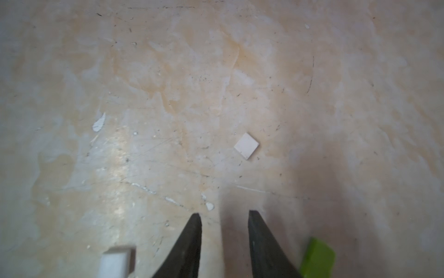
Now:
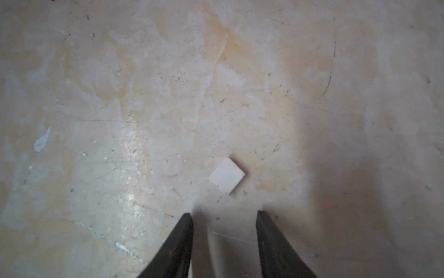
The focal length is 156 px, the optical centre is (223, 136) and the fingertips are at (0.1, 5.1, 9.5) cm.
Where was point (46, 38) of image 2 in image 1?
[97, 44]
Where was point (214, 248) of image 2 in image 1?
[239, 197]
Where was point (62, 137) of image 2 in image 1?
[116, 120]
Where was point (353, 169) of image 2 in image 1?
[329, 141]
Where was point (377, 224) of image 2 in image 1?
[346, 176]
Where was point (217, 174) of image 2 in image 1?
[239, 144]
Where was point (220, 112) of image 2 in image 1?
[237, 103]
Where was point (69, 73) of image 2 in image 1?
[118, 72]
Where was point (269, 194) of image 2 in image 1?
[275, 159]
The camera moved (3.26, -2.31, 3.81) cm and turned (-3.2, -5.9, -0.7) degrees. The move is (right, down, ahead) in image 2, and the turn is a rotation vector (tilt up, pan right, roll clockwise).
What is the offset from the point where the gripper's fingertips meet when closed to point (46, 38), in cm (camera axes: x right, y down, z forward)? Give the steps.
Match in image 1: (97, 44)
Lens distortion: small
Without the rotation = (97, 44) rotated by (3.2, 5.9, 0.7) degrees = (119, 38)
Shift in x = 119 - 46 = 73 px
Pixels from centre = 119 - 223 = -104 px
Depth = (focal length · move right - pixels from centre · move ahead) / shift = (156 · 3.26 - (-104) · 3.81) / 73 = (508.56 - (-396.24)) / 73 = 904.8 / 73 = 12.4 cm
Right of the camera ≈ -14.1 cm
Down from the camera ≈ -7.3 cm
From the fingertips = (right, down, depth) - fingertips = (-14.1, -7.3, 12.4) - (0.1, 5.1, 9.5) = (-14.2, -12.4, 2.9) cm
Between the fingers? no
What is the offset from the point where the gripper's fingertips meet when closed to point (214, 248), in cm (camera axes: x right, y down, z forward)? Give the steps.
Match in image 1: (239, 197)
Lens distortion: small
Without the rotation = (239, 197) rotated by (3.2, 5.9, 0.7) degrees = (254, 188)
Shift in y = 188 - 248 = -60 px
Pixels from centre = 188 - 136 = 52 px
Depth = (focal length · move down - pixels from centre · move ahead) / shift = (156 · (-2.31) - 52 · 3.81) / (-60) = (-360.36 - 198.12) / (-60) = -558.48 / (-60) = 9.3 cm
Right of the camera ≈ -0.6 cm
Down from the camera ≈ 6.2 cm
From the fingertips = (right, down, depth) - fingertips = (-0.6, 6.2, 9.3) - (0.1, 5.1, 9.5) = (-0.7, 1.1, -0.2) cm
Between the fingers? yes
